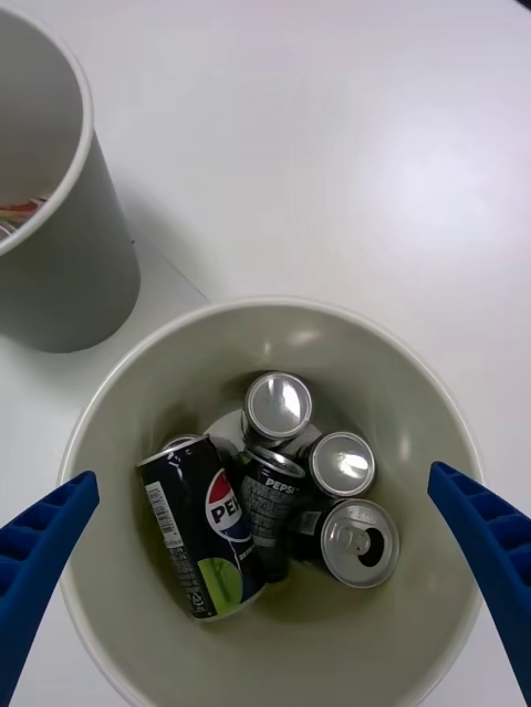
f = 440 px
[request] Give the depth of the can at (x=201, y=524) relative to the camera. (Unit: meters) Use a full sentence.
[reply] The can at (x=201, y=524) appears at a camera distance of 0.263 meters.
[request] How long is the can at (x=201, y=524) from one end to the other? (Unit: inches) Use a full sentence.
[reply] In the real world, the longest dimension of the can at (x=201, y=524) is about 4.0 inches.
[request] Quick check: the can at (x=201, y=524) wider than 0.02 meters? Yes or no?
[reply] yes
